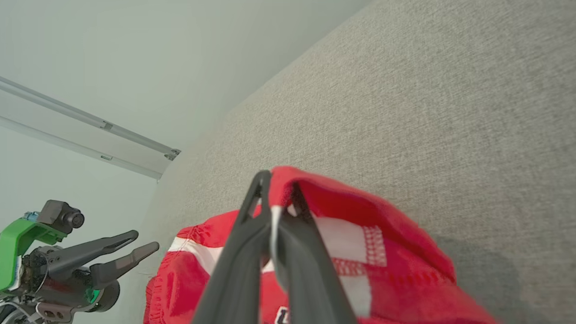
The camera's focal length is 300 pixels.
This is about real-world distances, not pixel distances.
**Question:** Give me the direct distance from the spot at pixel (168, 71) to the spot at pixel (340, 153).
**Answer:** 27.2 inches

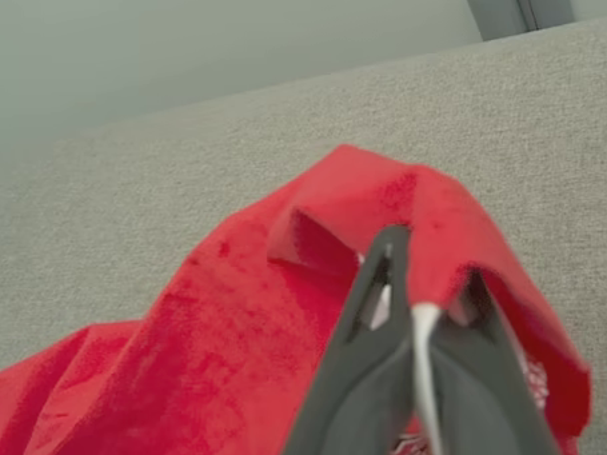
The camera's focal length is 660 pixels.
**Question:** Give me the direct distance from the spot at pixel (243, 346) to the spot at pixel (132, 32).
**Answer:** 27.2 inches

